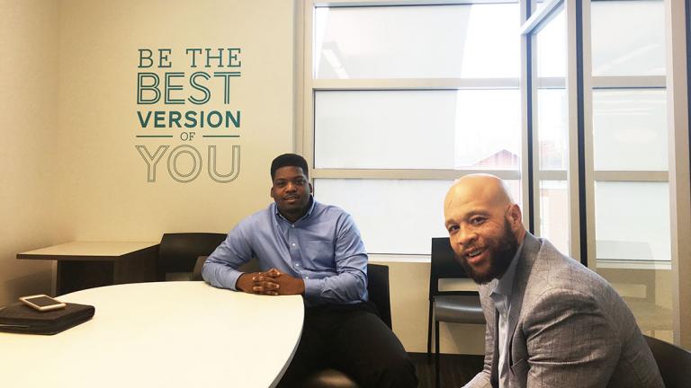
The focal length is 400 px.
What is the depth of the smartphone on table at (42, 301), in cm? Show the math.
Endpoints: (22, 302), (65, 303)
Real size ≈ 14.8 cm
Size in pixels = √((65 - 22)² + (303 - 302)²) = 43 px
Distance from the camera = focal length · real size / size in pixels = 400 · 14.8 / 43 = 137.7 cm
